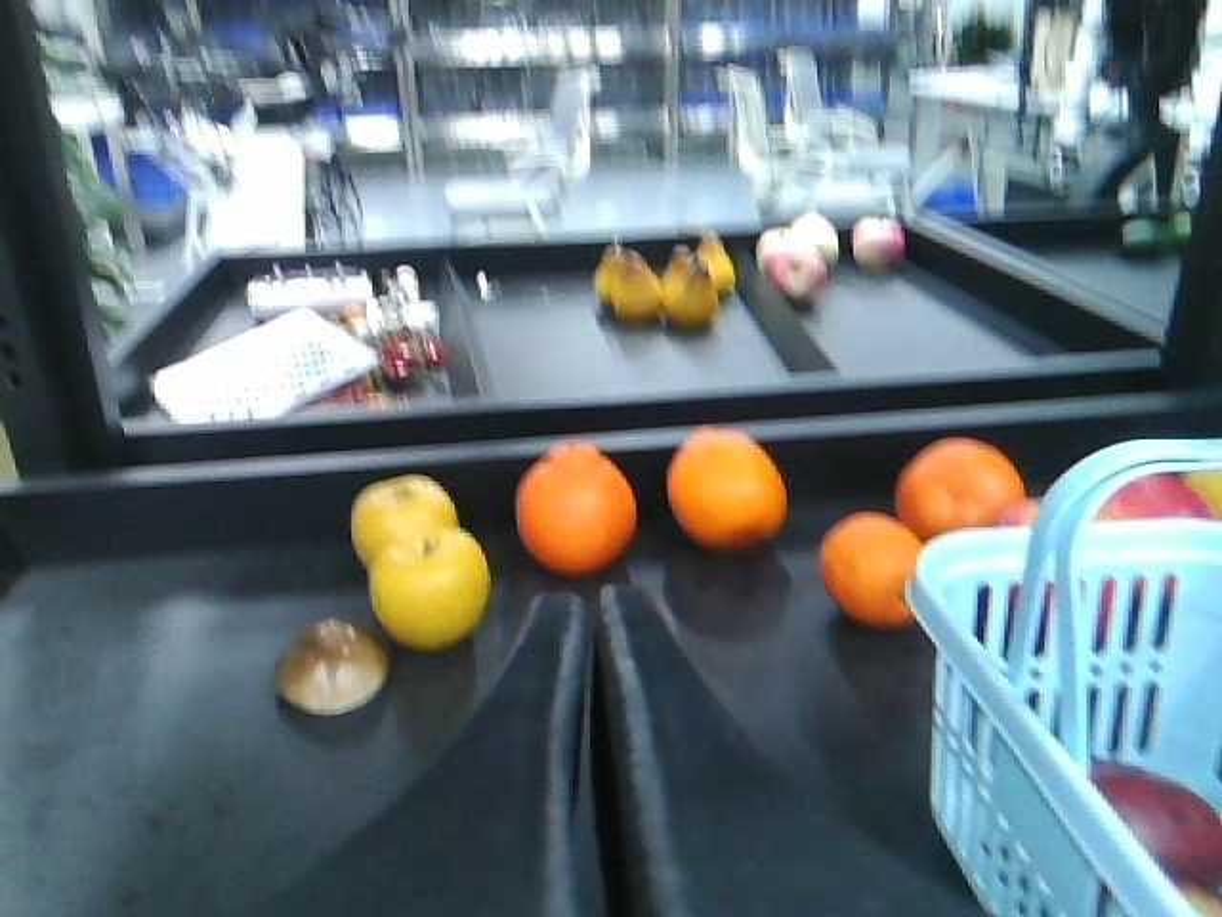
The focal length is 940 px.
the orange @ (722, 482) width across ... 0.091 m.
